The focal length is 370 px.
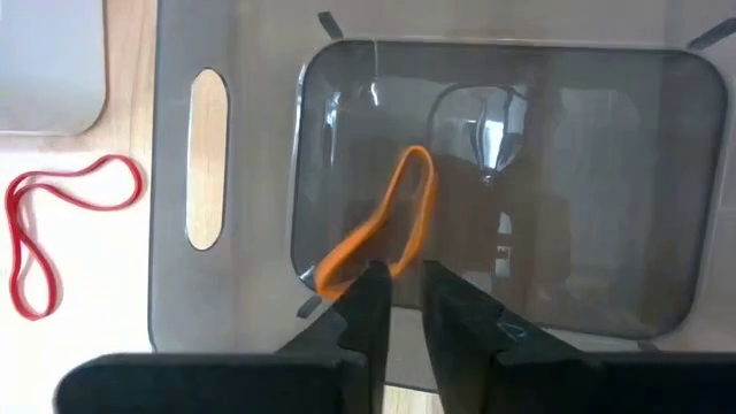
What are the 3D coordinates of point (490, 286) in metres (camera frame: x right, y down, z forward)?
(0.053, 0.034, 0.166)

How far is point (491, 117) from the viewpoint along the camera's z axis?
16.1 cm

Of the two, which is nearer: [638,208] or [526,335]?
[526,335]

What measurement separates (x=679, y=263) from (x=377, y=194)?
0.425 feet

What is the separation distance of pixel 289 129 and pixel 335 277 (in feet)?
0.242

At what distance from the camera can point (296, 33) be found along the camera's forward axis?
17.3 cm

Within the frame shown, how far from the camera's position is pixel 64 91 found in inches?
6.65

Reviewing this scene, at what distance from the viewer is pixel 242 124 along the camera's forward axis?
0.595 ft

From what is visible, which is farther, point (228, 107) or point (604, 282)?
point (228, 107)

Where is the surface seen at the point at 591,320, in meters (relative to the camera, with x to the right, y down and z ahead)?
(0.095, 0.047, 0.160)

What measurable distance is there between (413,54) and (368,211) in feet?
0.238

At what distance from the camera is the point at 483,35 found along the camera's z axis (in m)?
0.159

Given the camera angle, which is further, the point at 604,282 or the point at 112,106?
the point at 112,106

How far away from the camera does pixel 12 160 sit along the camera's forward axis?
20.5 centimetres

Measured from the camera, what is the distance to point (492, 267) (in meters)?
0.165

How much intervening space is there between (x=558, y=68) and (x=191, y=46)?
0.171m

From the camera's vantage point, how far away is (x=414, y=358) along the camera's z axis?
174 millimetres

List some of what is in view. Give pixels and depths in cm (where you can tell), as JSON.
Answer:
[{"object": "dark basket", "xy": [230, 173], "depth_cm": 18.4}, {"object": "orange band", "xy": [380, 234]}]
